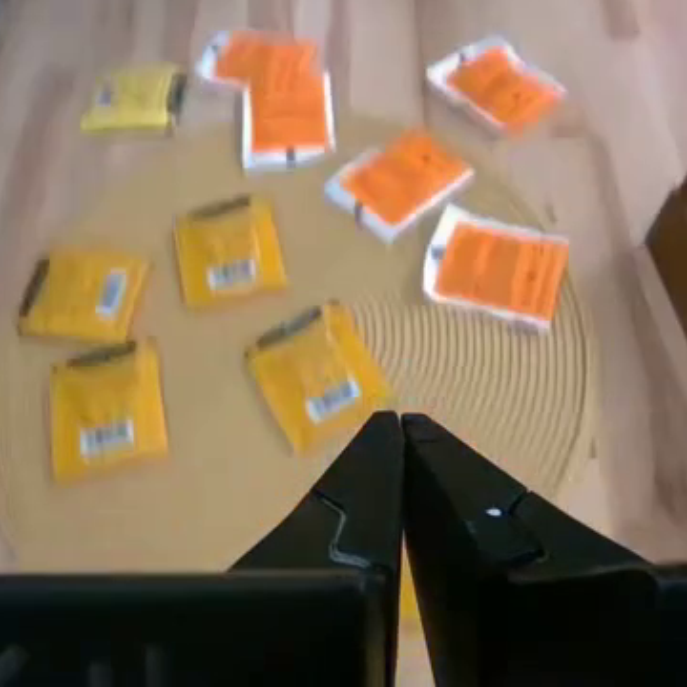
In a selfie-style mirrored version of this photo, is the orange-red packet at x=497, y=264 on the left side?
yes

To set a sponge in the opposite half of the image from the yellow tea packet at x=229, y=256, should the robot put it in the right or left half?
right

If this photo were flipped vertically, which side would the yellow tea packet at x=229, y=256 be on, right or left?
left

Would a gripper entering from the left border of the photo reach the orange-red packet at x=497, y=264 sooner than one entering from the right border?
no

